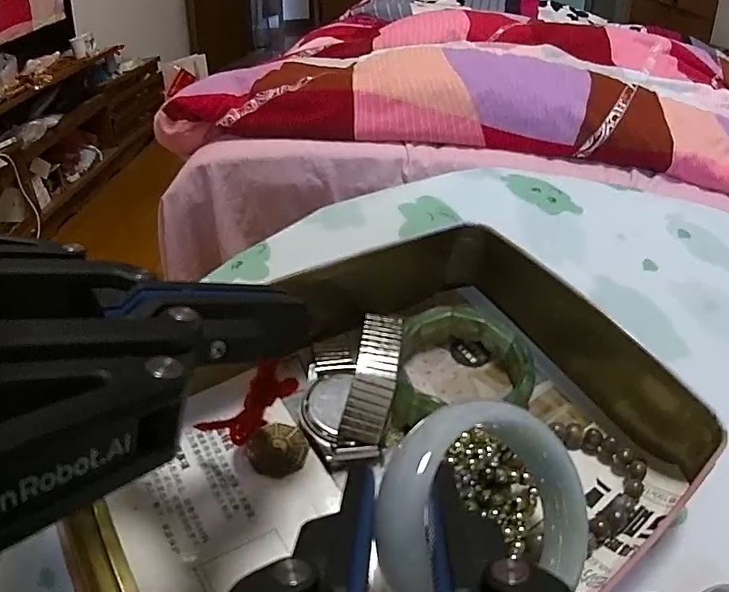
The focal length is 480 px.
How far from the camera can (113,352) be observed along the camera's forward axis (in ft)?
0.268

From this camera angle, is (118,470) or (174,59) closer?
(118,470)

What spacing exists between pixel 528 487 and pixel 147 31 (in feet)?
10.065

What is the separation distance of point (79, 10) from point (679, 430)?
259.9cm

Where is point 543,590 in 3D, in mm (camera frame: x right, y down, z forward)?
(29, 48, 65)

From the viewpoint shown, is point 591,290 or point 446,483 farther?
point 591,290

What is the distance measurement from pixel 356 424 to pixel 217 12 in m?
3.769

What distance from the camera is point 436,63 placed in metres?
0.756

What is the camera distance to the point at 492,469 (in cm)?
15.0

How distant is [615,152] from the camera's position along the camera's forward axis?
716 millimetres

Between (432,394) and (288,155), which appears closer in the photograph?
(432,394)

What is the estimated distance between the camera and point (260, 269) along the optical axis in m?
0.256

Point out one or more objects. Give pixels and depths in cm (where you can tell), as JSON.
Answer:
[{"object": "pale jade bangle", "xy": [479, 513]}, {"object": "red cord", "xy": [260, 394]}, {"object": "small brown pendant", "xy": [277, 447], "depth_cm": 16.8}, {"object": "tin", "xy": [598, 333], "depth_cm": 17.7}]

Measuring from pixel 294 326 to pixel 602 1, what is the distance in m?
3.683

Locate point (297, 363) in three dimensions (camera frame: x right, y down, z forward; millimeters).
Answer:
(-29, 28, 204)

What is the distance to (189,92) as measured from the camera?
0.812 m

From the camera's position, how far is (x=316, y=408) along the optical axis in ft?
0.593

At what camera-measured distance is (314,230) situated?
0.937ft
